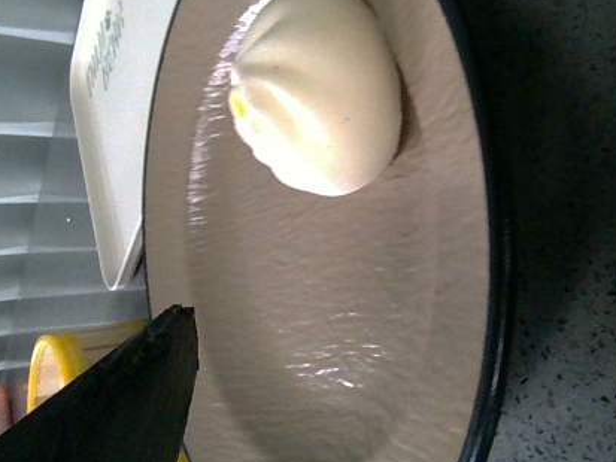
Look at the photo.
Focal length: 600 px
Estimate the distance from the camera to the point at [464, 96].
Answer: Somewhere near 12 cm.
If I'm looking through this camera, how far away is the plate near [346, 319]?
Answer: Looks like 20 cm.
closer to camera: the point at [516, 122] or the point at [33, 444]?
Answer: Should be the point at [33, 444].
Find the depth of the point at [403, 187].
Answer: About 18 cm.
Measure the straight-line distance from the plate near [346, 319] to the point at [403, 187].
Answer: Approximately 5 cm.
Quick one: depth of the point at [345, 380]?
Answer: I'd estimate 20 cm.
Looking at this photo, what's the depth of the point at [513, 17]?
Answer: Maybe 16 cm.
